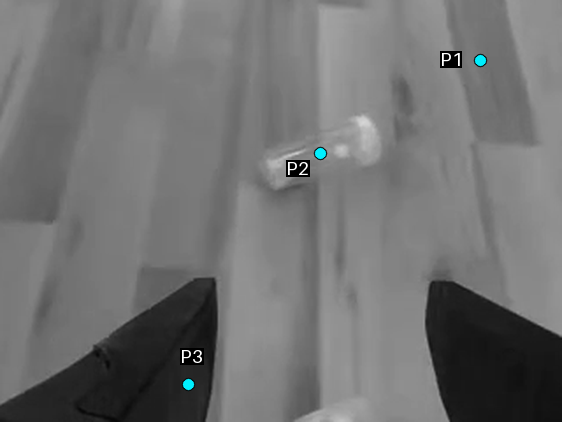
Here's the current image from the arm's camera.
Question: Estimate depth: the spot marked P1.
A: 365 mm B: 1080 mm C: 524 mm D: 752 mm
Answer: A

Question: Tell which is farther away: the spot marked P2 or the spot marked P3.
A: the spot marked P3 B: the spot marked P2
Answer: B

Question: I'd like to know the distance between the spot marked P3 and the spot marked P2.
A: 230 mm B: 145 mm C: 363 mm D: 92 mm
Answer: A

